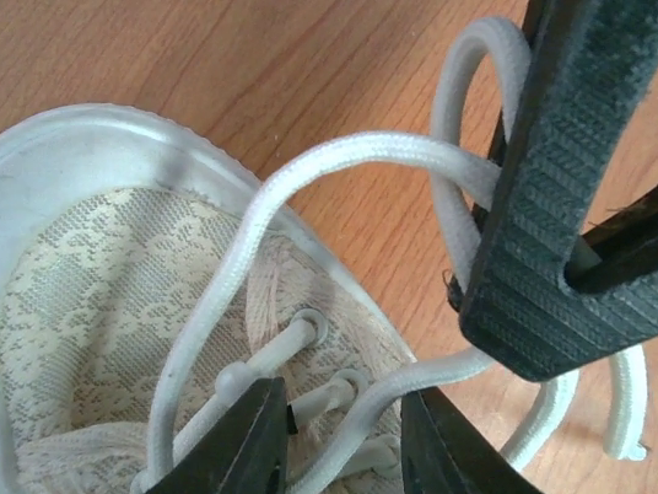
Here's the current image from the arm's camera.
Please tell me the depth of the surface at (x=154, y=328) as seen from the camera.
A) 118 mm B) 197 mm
A)
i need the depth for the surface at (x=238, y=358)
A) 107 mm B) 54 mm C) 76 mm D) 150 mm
A)
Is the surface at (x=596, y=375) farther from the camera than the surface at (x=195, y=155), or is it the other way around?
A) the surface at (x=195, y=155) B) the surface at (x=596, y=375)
B)
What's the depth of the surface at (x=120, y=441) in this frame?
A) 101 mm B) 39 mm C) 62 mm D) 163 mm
A)
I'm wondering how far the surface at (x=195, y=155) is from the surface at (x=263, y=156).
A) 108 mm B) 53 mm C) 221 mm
B)
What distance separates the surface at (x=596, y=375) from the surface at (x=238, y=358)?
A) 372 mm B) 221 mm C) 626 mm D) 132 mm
D)
